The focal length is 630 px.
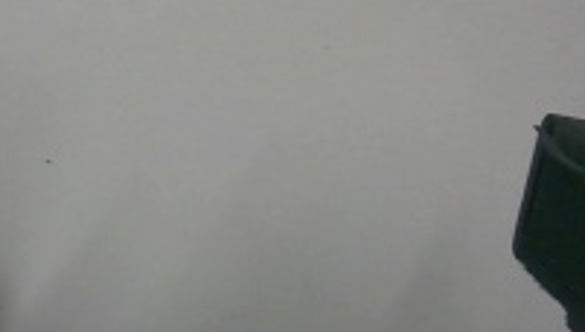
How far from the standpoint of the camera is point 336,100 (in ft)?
0.623

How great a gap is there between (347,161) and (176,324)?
6.3cm

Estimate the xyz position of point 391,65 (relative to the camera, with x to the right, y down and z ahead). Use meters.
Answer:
(0.029, -0.030, 0.198)

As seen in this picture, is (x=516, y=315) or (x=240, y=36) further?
(x=240, y=36)

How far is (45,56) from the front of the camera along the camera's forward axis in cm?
22.3

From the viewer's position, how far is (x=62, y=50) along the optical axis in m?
0.224

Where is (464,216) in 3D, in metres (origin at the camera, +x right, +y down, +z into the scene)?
(0.040, 0.012, 0.158)

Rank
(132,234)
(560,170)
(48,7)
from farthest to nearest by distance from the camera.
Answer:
1. (48,7)
2. (132,234)
3. (560,170)

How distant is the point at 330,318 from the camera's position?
0.143 metres

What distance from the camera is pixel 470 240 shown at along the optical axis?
0.154 metres

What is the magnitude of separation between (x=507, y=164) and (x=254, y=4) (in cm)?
10.7

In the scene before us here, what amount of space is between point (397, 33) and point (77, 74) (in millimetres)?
108

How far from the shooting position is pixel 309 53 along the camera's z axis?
0.206 meters

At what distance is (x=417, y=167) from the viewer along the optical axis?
6.69 inches

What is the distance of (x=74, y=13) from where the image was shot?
0.240 metres

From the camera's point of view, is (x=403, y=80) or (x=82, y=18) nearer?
(x=403, y=80)

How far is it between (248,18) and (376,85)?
5.7cm

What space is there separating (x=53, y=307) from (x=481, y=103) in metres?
0.126

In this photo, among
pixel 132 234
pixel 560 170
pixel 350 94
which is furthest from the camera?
pixel 350 94

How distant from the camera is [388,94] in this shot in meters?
0.189

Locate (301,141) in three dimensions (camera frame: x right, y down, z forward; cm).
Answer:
(0.2, -0.7, 18.1)
